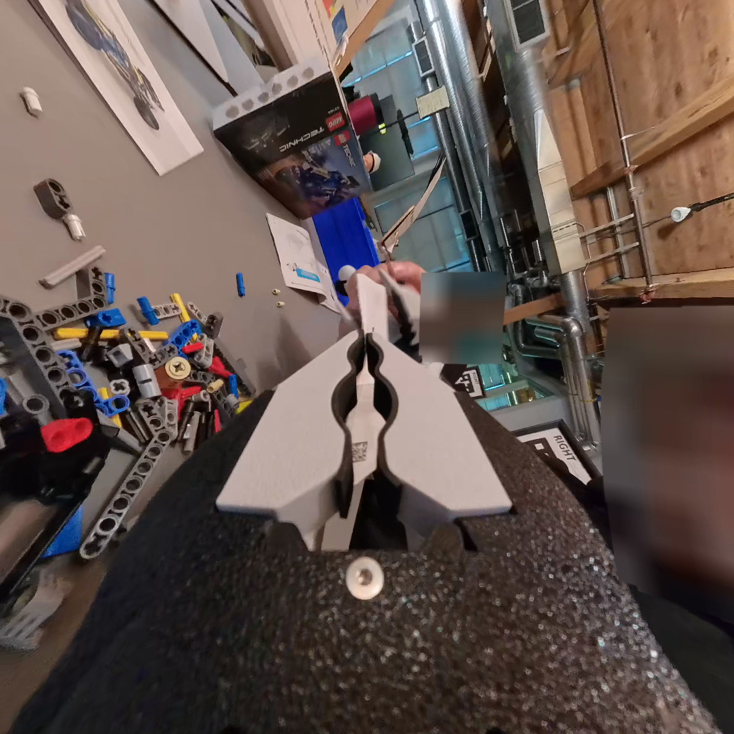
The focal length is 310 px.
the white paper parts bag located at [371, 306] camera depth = 0.164 meters
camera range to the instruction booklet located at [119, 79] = 0.214 meters
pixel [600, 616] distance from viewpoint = 0.049 meters
